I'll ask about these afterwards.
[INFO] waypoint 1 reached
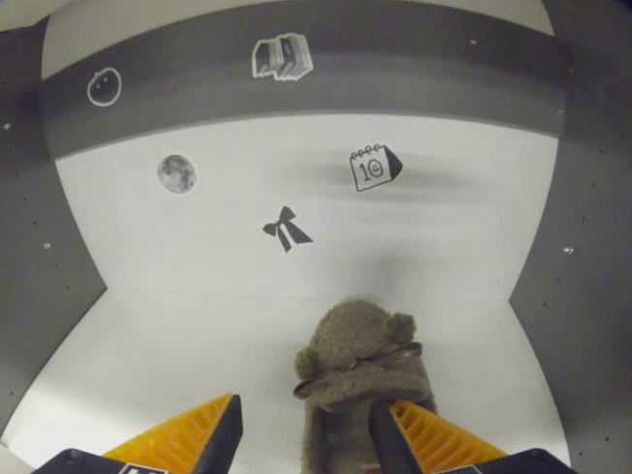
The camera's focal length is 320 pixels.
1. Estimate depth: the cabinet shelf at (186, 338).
27.4 cm
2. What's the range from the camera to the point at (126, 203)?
27.8 cm
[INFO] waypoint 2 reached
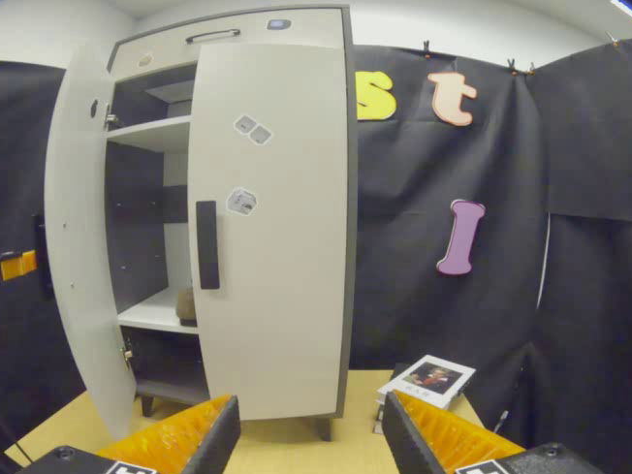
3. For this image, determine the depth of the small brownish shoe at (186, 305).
55.7 cm
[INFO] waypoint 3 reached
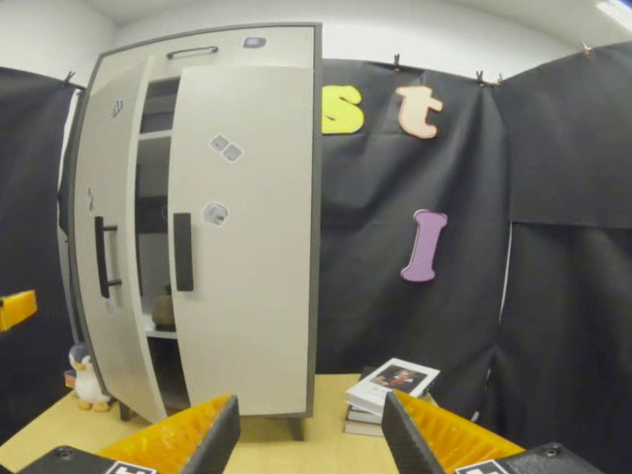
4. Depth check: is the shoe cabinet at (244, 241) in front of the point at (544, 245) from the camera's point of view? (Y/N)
Y
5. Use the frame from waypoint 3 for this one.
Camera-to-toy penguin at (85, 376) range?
55.3 cm
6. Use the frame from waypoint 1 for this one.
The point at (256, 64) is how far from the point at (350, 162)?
12.2 cm
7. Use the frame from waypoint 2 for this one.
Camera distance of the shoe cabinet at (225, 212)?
45.3 cm
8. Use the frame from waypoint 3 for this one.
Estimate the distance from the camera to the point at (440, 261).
113.0 cm
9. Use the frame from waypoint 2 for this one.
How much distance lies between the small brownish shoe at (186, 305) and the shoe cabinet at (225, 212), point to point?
24.9 cm
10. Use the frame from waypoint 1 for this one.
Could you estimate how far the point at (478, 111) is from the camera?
21.3 cm
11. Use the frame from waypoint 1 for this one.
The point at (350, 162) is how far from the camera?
24.9 cm
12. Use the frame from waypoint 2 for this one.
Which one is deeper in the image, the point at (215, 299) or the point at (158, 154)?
The point at (158, 154)
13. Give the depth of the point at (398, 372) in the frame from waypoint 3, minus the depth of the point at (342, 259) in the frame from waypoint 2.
33.6 cm
